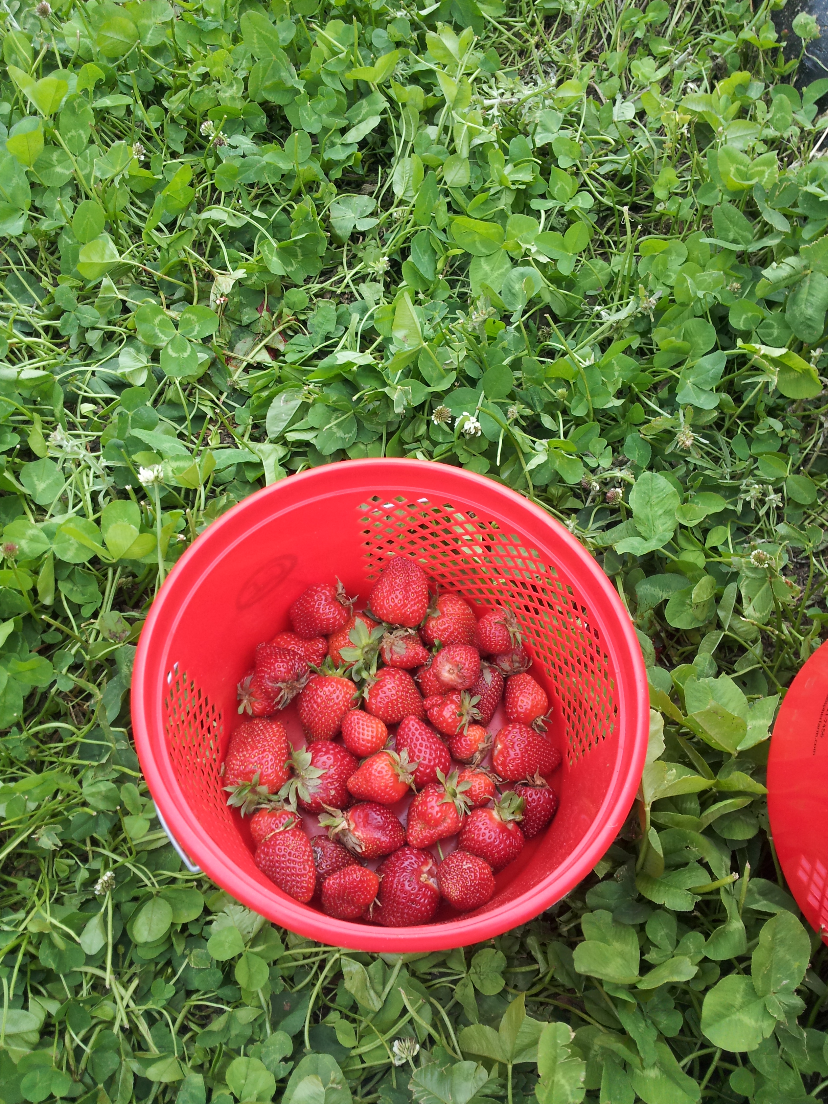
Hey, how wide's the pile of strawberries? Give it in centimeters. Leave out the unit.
15.5
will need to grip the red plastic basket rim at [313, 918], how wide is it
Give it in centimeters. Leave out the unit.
20.4
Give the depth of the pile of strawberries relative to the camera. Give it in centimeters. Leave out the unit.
49.3
